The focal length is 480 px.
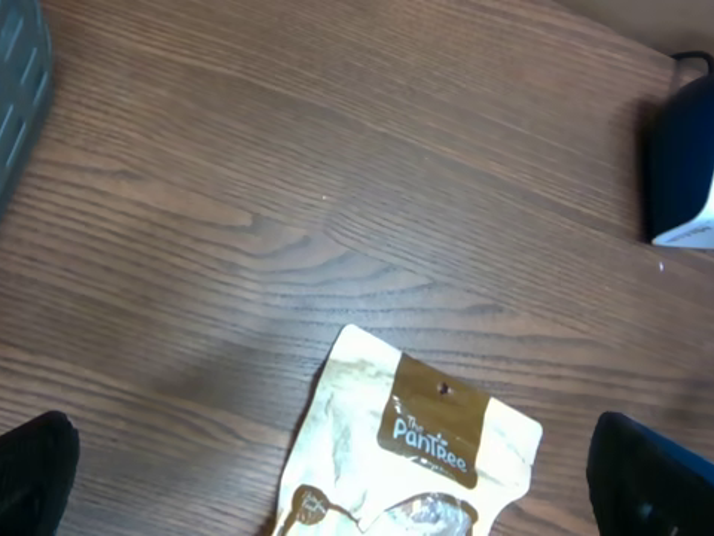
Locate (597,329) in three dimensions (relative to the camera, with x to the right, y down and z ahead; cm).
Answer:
(17.8, 4.6, 37.0)

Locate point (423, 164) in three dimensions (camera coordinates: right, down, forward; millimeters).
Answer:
(47, -74, 350)

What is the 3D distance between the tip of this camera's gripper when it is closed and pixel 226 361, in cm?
21.4

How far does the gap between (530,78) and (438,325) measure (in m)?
0.210

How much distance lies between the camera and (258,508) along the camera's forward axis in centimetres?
28.8

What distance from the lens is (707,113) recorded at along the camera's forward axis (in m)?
0.340

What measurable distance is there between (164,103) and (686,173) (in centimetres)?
36.2

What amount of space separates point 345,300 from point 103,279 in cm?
15.1

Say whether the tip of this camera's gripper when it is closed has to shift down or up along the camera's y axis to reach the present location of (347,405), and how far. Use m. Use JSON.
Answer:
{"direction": "down", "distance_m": 0.049}

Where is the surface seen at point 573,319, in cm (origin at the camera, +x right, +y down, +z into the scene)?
(15.9, 3.8, 36.6)

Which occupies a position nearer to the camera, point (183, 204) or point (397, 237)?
point (183, 204)

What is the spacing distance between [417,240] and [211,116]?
16.1 cm

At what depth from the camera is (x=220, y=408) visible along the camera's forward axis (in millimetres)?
289

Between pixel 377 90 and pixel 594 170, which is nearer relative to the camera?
pixel 377 90

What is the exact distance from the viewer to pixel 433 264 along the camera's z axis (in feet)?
1.120

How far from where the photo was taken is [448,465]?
29.9 cm

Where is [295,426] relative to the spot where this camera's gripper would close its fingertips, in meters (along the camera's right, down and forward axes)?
(-0.032, 0.065, 0.206)

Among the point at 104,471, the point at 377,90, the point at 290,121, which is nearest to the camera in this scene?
the point at 104,471

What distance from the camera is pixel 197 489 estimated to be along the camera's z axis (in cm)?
28.0

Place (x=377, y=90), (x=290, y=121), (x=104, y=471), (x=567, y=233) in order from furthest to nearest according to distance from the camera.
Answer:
(x=567, y=233) → (x=377, y=90) → (x=290, y=121) → (x=104, y=471)

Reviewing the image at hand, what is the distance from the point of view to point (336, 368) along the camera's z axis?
0.302m

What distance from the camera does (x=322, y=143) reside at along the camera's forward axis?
0.331 meters

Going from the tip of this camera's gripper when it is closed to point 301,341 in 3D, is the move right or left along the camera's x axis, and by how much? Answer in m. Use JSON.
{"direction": "left", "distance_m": 0.029}

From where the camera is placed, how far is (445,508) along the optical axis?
29.5 centimetres

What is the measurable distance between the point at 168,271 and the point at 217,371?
69 millimetres

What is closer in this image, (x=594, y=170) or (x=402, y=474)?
(x=402, y=474)

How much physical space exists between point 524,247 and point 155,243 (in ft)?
0.844
